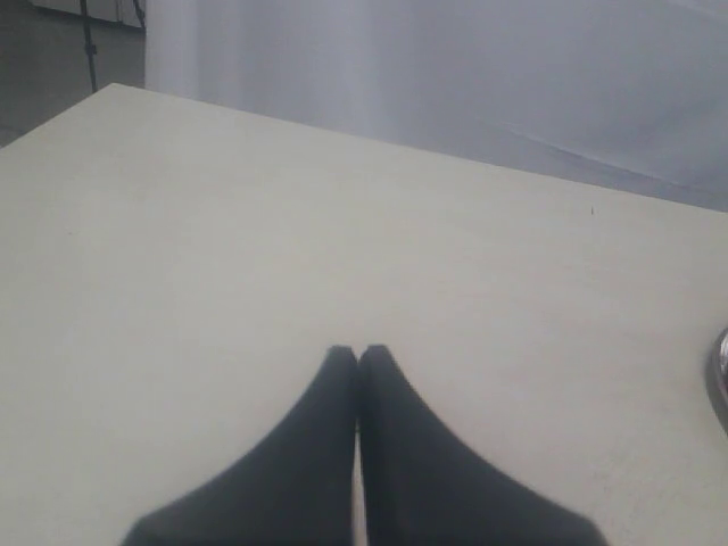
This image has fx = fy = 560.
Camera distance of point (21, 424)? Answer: ~29.5 cm
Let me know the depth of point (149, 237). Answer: ~44.2 cm
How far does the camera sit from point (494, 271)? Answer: ~47.9 cm
